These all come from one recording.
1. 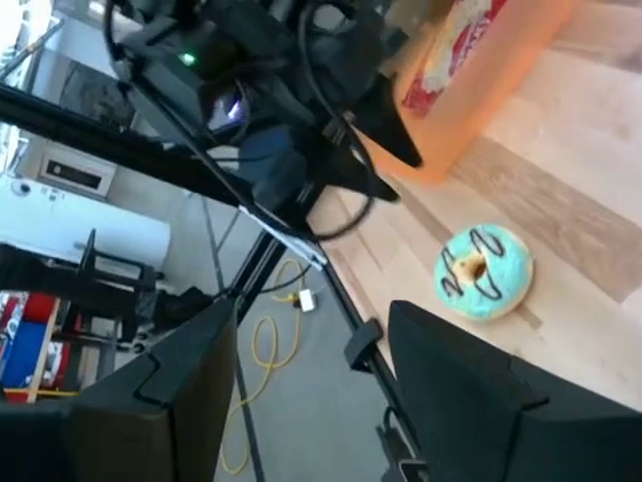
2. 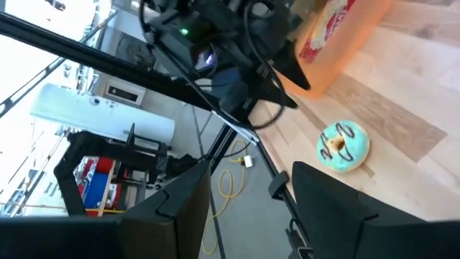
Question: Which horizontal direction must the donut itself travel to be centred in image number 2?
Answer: left

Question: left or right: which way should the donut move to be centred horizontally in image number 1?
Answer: left

